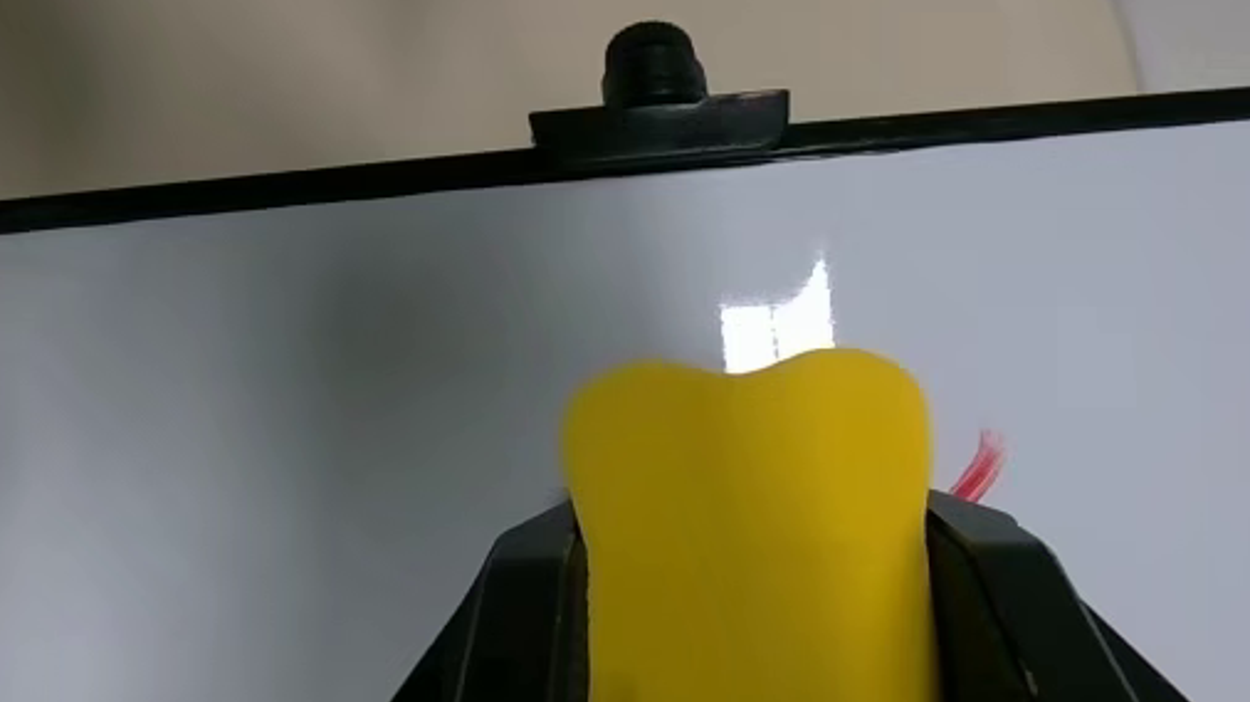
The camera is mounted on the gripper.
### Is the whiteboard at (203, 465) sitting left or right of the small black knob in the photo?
left

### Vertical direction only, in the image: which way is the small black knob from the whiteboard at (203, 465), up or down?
up

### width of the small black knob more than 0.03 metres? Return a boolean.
false

